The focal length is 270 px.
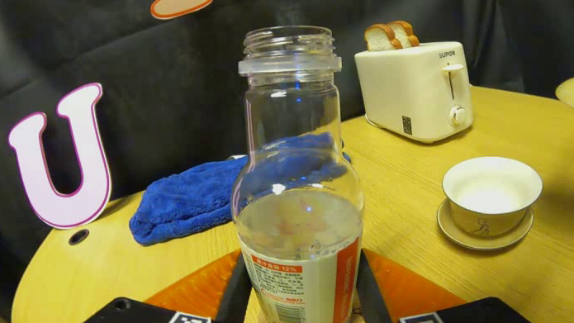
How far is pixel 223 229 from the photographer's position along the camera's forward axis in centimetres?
29.3

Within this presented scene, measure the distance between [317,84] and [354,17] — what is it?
512 millimetres

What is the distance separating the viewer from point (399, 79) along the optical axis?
334 mm

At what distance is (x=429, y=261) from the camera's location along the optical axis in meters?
0.170

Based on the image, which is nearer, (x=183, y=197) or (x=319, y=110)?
(x=319, y=110)

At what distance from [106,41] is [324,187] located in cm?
49.1

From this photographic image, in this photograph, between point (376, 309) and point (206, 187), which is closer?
point (376, 309)

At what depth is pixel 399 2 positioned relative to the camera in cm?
46.4

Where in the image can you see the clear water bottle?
[298, 228]

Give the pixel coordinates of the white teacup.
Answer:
(492, 196)

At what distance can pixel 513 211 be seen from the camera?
0.124 metres

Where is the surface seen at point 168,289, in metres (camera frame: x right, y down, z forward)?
(-0.052, 0.064, 0.094)

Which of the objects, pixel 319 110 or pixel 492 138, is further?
pixel 492 138

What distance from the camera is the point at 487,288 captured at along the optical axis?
0.401ft

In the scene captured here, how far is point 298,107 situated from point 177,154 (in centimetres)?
45.7

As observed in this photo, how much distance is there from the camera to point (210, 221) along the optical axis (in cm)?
29.6

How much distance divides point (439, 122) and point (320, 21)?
332 mm

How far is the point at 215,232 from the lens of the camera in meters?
0.290

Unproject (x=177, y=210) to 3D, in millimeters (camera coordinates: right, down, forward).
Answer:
(-135, 70, 302)
